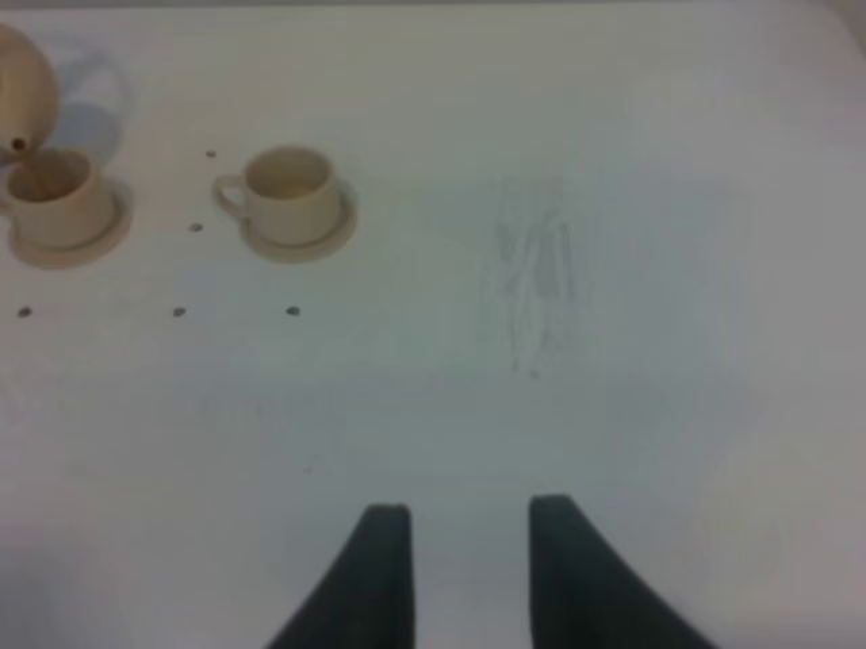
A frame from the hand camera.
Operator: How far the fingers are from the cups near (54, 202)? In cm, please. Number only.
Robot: 42.9
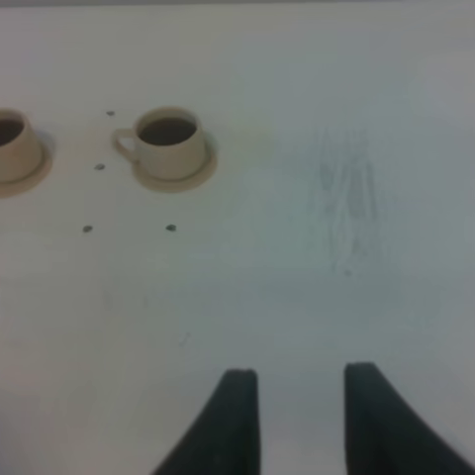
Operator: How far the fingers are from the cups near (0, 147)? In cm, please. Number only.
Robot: 42.8
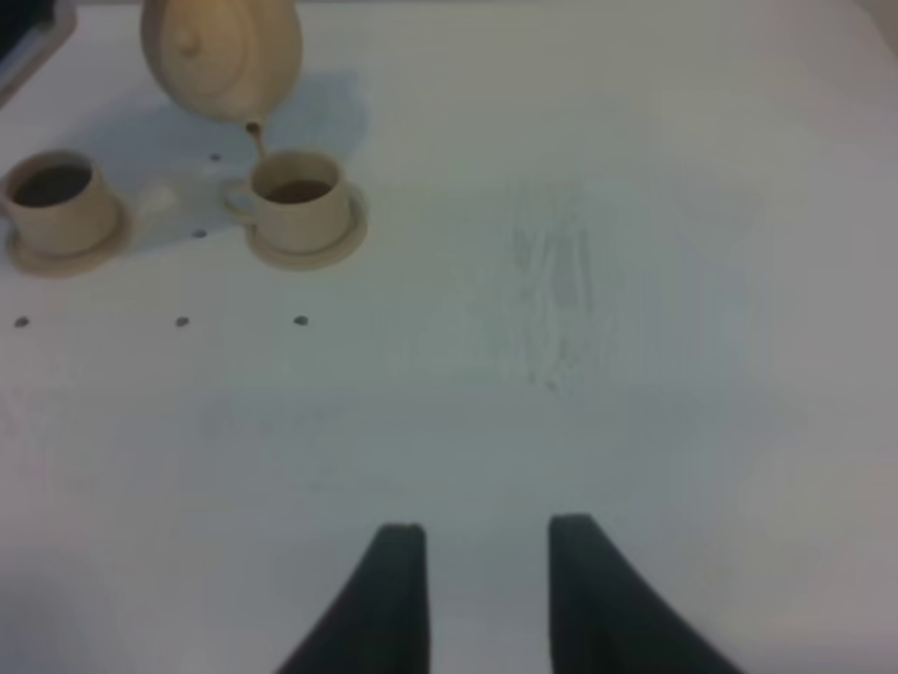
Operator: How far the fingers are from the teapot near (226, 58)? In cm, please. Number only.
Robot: 37.3
